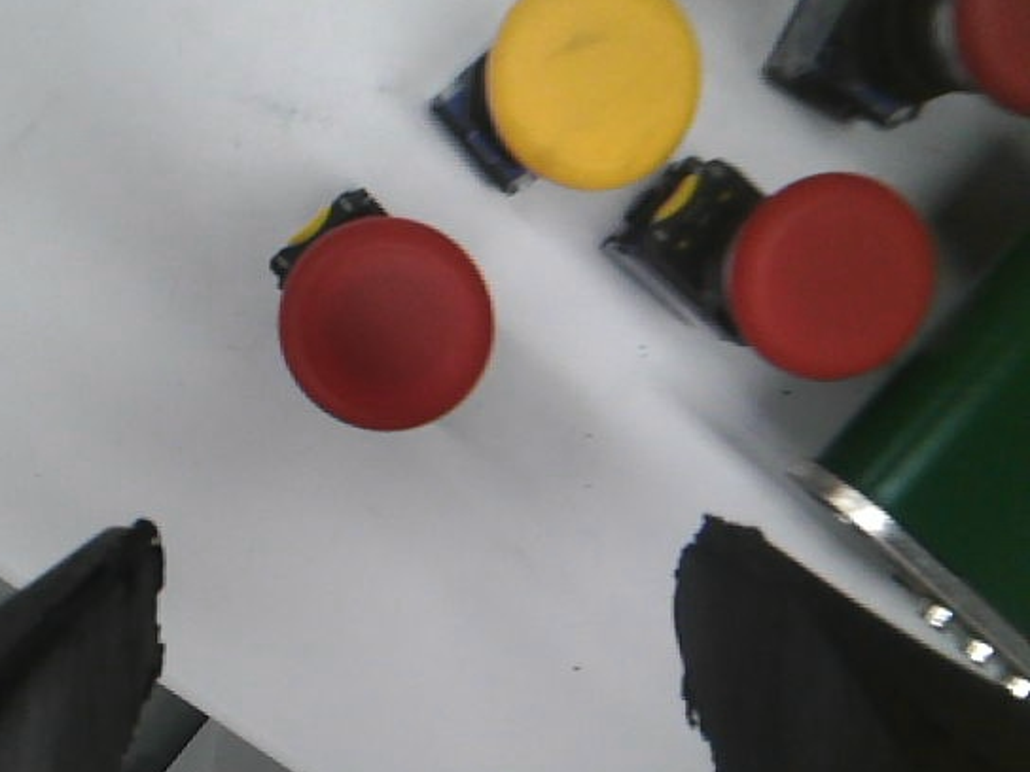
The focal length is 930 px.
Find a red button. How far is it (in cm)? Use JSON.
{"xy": [389, 330], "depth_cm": 16.3}
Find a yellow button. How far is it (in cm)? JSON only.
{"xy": [595, 67], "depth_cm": 16.0}
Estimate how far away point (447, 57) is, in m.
0.227
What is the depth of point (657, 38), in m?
0.161
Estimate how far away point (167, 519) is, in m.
0.243
